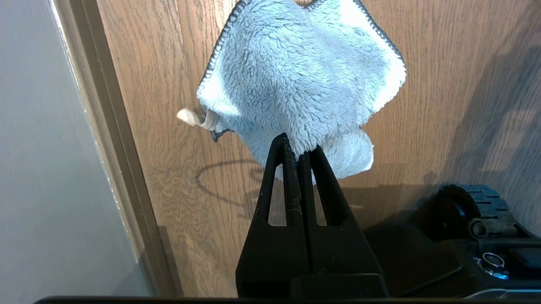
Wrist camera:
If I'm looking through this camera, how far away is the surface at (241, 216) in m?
0.574 metres
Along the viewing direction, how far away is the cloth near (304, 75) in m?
0.139 metres
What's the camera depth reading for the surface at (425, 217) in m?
0.568 metres
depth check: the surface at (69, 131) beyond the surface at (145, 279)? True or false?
false
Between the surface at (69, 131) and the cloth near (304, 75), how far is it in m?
0.362 metres
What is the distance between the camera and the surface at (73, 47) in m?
0.358 metres
